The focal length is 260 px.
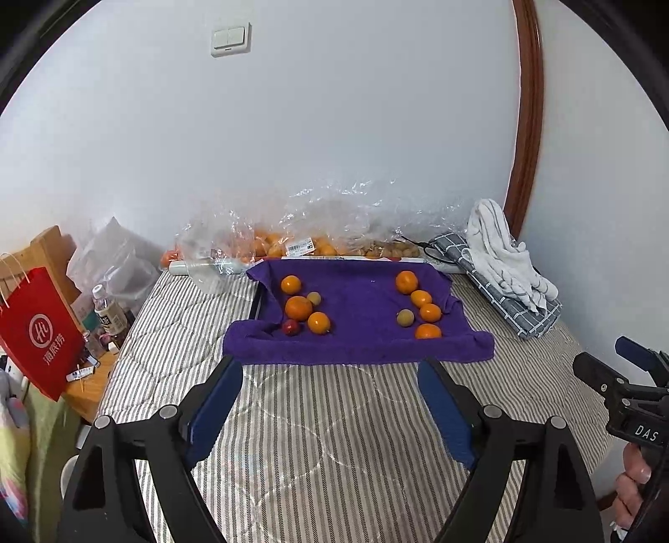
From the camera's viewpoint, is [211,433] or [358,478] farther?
[358,478]

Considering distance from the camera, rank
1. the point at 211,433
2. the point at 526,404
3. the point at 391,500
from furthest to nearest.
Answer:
the point at 526,404
the point at 391,500
the point at 211,433

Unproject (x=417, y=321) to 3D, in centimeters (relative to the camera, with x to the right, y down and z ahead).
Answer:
(14.1, 5.2, 40.1)

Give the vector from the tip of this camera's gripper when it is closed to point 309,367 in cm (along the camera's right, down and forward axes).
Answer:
(-2.8, 6.9, 20.1)

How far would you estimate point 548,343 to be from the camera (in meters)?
0.362

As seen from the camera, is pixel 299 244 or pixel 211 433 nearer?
pixel 211 433

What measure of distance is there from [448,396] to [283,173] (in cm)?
56.6

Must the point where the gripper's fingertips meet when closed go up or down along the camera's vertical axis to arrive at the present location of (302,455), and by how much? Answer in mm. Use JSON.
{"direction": "down", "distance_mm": 141}

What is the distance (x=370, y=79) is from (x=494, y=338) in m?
0.589

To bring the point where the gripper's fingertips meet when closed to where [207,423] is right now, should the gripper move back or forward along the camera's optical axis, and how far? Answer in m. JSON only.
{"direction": "back", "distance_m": 0.058}

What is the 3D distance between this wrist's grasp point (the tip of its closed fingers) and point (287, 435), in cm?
18.2

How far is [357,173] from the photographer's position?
0.556 meters

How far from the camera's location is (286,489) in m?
0.198

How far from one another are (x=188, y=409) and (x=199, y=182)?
59.2cm

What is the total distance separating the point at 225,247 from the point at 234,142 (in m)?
0.244

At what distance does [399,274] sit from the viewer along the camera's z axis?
455mm

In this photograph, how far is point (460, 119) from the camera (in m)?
0.487

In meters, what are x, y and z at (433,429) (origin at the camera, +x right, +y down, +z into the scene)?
(0.123, 0.166, 0.256)

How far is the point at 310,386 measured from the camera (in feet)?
1.008

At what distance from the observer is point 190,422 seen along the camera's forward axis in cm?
6.5

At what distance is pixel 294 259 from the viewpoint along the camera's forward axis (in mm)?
474

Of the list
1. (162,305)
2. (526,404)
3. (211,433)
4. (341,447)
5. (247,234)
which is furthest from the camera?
(247,234)

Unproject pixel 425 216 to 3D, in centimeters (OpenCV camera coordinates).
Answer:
(20.9, -16.0, 52.1)

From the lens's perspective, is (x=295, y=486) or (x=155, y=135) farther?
(x=155, y=135)

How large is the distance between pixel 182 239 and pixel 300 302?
0.298 m

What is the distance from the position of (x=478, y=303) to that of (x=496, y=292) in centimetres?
4.7

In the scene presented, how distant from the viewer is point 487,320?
0.413 meters
